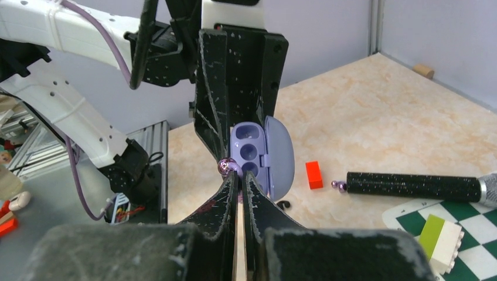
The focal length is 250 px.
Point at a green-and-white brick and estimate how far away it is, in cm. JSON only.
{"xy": [442, 233], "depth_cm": 34.3}
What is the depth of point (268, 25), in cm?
72.4
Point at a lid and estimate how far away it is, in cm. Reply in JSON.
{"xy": [280, 159], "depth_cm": 17.4}
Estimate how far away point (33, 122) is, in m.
1.099
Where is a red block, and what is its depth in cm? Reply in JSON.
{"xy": [315, 178], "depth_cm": 47.8}
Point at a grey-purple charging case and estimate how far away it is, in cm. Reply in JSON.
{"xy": [261, 148], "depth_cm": 18.7}
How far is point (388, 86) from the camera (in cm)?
65.7
